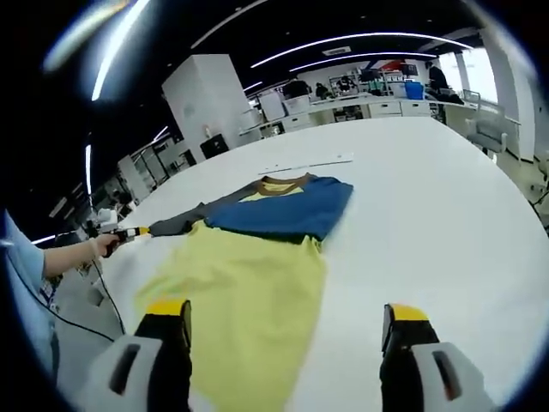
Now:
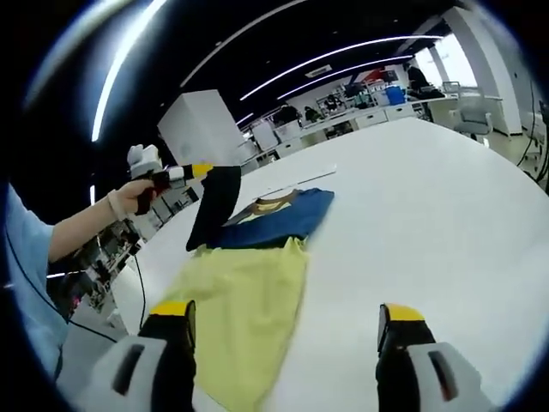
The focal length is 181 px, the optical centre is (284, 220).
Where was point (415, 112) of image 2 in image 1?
[430, 110]
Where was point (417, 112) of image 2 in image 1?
[431, 110]
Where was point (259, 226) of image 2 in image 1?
[266, 210]
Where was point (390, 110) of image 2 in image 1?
[406, 103]
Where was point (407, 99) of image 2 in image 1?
[424, 97]
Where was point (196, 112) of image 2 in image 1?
[203, 75]
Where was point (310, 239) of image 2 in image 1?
[328, 240]
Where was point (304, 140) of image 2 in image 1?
[313, 116]
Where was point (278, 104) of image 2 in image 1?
[289, 76]
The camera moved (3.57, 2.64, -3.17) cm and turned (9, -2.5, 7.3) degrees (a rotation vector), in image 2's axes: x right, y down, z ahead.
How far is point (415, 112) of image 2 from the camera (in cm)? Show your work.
Match in image 1: (430, 110)
Lens distortion: too large to triangulate
Estimated depth ≈ 153.0 cm
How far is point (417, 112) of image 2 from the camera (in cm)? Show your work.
Match in image 1: (431, 110)
Lens distortion: too large to triangulate
Estimated depth ≈ 155.7 cm
